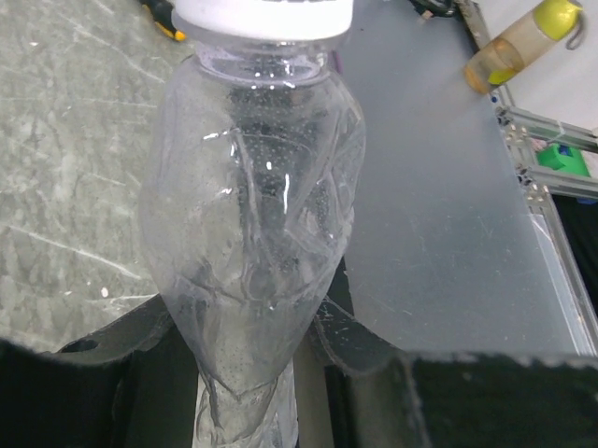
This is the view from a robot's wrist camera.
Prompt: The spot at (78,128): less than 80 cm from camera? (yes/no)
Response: Yes.

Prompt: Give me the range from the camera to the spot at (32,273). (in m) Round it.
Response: 0.31 m.

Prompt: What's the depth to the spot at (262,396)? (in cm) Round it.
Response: 9 cm.

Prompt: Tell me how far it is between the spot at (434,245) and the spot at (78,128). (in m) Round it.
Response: 0.45 m.

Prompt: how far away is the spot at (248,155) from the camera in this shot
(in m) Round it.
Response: 0.07 m.

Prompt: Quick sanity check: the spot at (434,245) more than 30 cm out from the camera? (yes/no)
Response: Yes.

